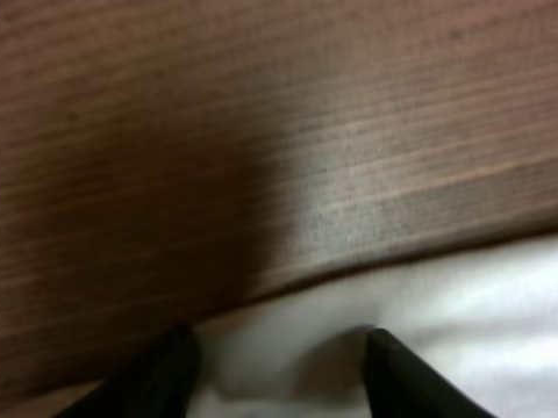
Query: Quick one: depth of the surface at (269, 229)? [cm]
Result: 10.7 centimeters.
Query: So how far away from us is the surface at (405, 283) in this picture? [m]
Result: 0.109 meters.
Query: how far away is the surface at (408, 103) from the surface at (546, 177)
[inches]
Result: 1.8 inches.
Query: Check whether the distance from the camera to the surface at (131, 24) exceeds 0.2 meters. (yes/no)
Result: No.
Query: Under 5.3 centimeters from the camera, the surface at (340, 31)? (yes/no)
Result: No.
